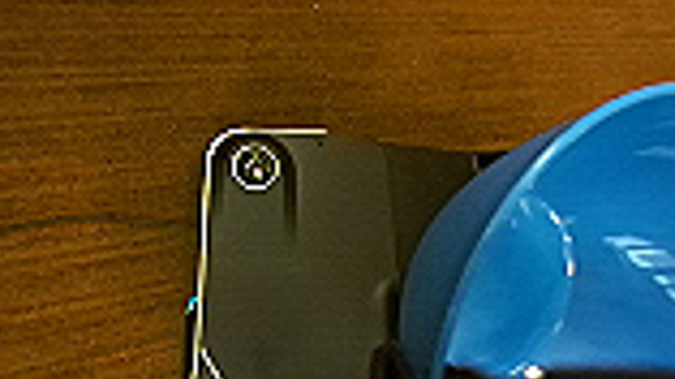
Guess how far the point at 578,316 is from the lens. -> 17.8 centimeters.
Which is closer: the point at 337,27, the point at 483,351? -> The point at 483,351.
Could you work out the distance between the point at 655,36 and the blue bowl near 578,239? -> 119.8 centimeters.
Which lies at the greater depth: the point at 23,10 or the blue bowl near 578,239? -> The point at 23,10.
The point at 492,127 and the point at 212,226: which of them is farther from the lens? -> The point at 492,127.
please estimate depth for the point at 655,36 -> 103.3 centimeters.
